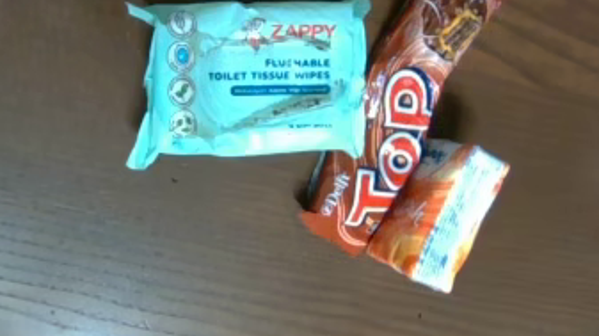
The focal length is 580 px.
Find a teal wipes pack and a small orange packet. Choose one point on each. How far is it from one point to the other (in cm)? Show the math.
Teal wipes pack: pixel (247, 77), depth ≈ 27.5 cm
Small orange packet: pixel (439, 212), depth ≈ 28.7 cm
Offset across the image ≈ 11.6 cm
Depth offset = 28.7 − 27.5 = 1.2 cm
Total distance = √(offset across the image² + depth offset²) = √(11.6² + 1.2²) = 11.7 cm
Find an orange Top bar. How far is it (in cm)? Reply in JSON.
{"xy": [413, 96], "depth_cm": 29.7}
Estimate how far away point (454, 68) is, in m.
0.328
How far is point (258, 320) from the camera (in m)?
0.330
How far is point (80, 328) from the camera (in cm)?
30.9
